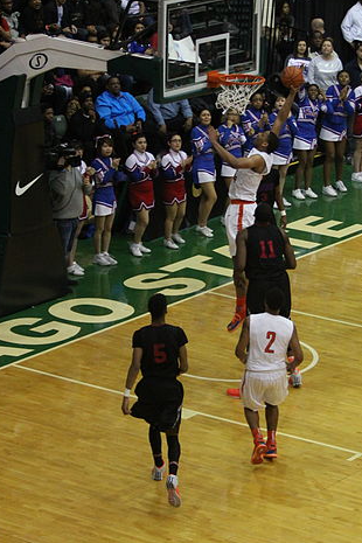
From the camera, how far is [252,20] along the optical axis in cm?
1817

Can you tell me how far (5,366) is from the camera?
48.3 ft

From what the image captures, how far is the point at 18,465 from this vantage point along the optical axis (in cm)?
1225

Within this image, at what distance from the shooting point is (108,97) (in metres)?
19.1

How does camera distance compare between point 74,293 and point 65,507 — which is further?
point 74,293

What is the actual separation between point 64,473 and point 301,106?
10.1 meters

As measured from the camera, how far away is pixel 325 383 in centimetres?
1428

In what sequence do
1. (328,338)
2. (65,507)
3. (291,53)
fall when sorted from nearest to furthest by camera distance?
(65,507), (328,338), (291,53)

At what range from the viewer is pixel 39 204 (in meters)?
16.4

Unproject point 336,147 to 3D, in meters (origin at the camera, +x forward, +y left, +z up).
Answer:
(21.51, -2.34, 1.86)

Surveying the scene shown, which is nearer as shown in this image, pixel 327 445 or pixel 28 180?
pixel 327 445

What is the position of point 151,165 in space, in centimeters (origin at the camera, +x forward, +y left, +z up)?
(1833, 38, 136)

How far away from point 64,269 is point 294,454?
5222mm

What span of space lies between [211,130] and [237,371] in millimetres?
2517

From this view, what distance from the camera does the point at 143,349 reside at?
11.3m

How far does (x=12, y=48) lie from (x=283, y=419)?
211 inches

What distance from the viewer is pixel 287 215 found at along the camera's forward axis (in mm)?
20497

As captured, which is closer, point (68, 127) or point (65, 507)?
point (65, 507)

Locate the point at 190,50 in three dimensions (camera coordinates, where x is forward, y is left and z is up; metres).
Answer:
(17.11, -0.12, 2.64)

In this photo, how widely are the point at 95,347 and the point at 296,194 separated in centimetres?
683

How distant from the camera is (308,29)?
87.1ft

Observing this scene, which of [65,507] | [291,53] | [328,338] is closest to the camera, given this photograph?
[65,507]

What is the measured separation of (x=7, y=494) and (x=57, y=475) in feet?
1.83
